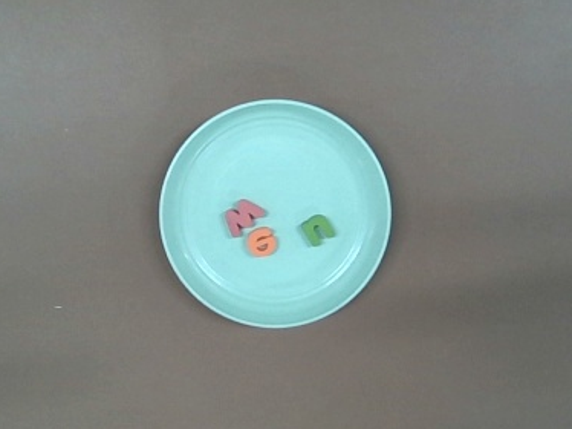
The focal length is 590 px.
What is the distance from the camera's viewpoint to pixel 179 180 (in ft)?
1.67

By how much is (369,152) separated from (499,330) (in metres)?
0.21

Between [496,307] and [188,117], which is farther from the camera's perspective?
[496,307]

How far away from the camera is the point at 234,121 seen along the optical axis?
19.83 inches

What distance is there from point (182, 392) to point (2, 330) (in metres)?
0.18

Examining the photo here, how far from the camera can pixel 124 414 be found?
0.56 meters

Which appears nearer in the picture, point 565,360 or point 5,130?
point 5,130

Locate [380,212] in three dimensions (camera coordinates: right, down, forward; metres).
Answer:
(0.081, -0.002, 0.515)

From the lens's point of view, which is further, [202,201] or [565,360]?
[565,360]

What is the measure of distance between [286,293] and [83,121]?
0.23 m

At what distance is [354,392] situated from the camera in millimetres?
562

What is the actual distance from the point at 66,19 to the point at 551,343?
1.717 ft

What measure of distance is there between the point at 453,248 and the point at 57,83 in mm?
378

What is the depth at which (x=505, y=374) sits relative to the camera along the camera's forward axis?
56.1 centimetres

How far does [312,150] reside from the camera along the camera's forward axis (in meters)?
0.52

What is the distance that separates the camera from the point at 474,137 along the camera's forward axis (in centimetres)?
52.4

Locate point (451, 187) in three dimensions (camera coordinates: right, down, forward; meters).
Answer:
(0.147, -0.023, 0.531)

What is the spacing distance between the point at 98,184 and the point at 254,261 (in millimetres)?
155

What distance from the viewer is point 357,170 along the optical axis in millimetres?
516

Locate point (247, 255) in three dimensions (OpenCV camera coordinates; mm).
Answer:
(-35, 37, 533)

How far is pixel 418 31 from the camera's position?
509 millimetres
